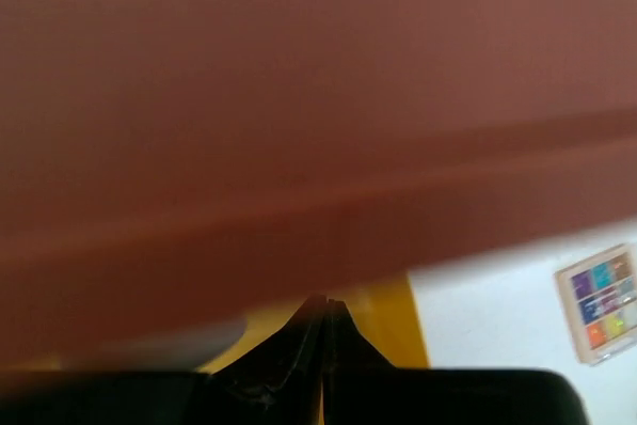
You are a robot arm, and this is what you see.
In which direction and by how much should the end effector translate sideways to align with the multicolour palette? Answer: Right by 7.8 inches.
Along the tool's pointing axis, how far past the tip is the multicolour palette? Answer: Around 3.7 inches.
